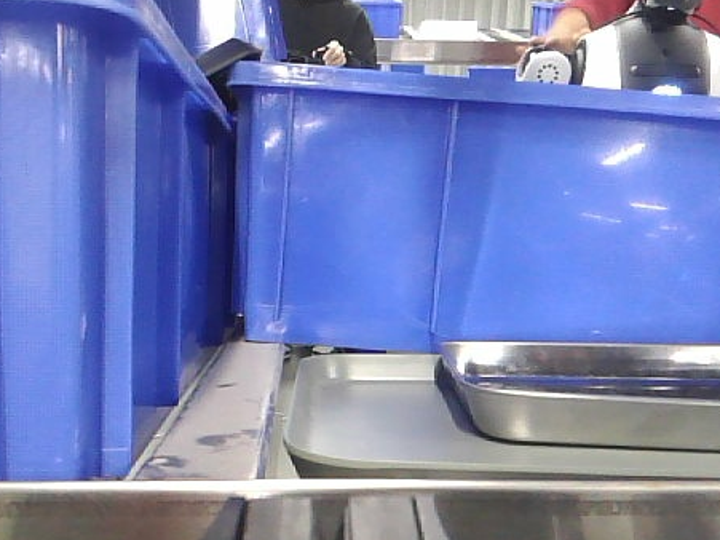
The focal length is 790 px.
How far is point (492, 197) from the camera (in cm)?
50.3
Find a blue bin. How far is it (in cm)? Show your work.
Pixel: (479, 208)
Endpoints: (530, 338), (546, 85)
Size in the image = sqrt((546 - 530)^2 + (338 - 85)^2) = 254 px
Physical size: about 16.1 cm
Distance = focal length * physical size / size in the image = 790 * 16.1 / 254 = 50.1 cm
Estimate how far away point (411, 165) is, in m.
0.495
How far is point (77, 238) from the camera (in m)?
0.232
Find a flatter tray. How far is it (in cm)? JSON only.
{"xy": [610, 401], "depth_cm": 35.2}
